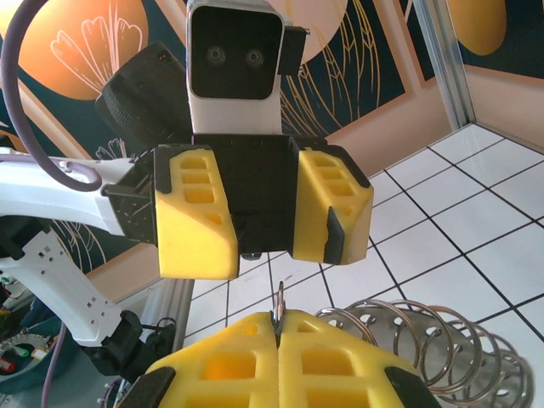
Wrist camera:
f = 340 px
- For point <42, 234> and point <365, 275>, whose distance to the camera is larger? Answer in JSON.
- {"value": "point <365, 275>"}
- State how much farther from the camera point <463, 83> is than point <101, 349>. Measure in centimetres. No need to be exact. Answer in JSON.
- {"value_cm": 16}
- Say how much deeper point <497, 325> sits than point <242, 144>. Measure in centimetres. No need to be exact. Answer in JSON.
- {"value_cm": 20}
